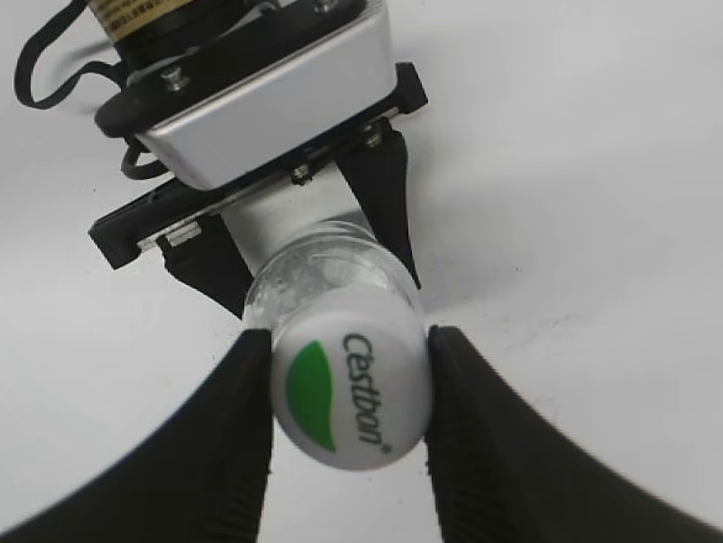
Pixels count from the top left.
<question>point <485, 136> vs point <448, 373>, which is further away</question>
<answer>point <485, 136></answer>
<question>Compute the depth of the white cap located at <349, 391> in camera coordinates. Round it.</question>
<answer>4 inches</answer>
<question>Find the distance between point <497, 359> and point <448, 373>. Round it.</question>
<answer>9 inches</answer>
